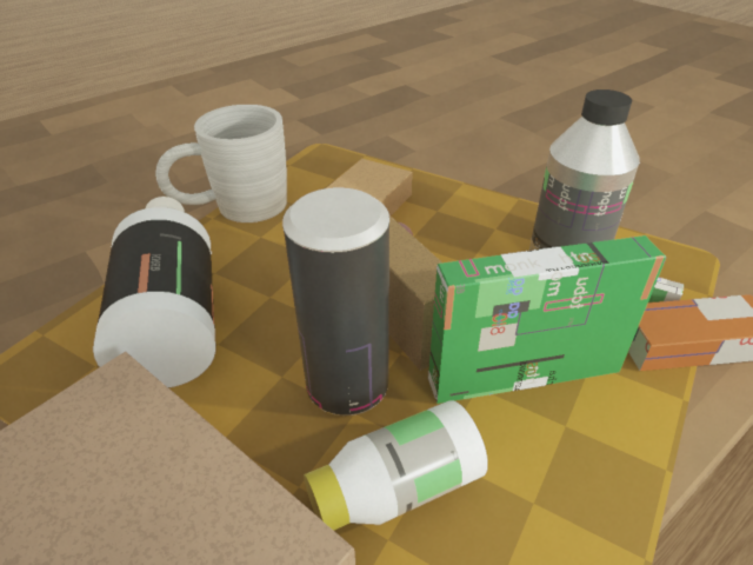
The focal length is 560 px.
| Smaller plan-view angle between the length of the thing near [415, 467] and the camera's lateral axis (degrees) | 25 degrees |
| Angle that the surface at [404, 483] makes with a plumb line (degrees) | 40 degrees |
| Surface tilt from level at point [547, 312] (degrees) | 90 degrees |
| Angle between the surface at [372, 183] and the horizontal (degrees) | 0 degrees |
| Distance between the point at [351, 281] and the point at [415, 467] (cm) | 9.7 cm |
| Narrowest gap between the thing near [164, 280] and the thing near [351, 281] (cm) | 5.5 cm |
